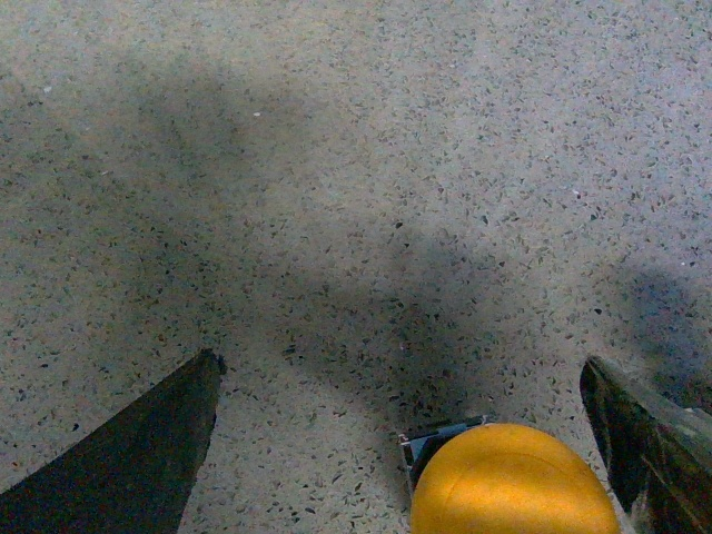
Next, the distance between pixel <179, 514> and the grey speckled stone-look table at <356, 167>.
5.7 inches
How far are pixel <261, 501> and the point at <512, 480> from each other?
3.7 inches
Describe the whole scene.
A grey surface with dark specks fills most of the view, with some soft shadows across it. Near the bottom edge is a rounded orange-yellow object with a dark, straight-edged part behind it. Dark gripper fingers reach in from the lower left and lower right.
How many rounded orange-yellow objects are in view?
There is one rounded orange-yellow object in view.
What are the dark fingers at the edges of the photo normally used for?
They are normally used for gripping and holding objects.
